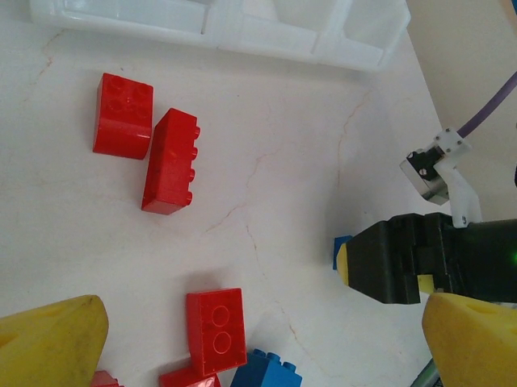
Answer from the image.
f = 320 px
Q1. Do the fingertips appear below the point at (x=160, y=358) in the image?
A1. No.

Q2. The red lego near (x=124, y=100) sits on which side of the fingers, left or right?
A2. Left.

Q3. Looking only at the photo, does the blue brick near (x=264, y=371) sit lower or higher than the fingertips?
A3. Lower.

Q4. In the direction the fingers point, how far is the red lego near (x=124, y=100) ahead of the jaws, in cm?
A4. 13.5 cm.

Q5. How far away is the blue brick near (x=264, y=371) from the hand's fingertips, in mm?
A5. 135 mm.

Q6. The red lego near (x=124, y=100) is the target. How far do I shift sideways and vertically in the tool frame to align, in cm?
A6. Left by 8.7 cm, then up by 3.8 cm.

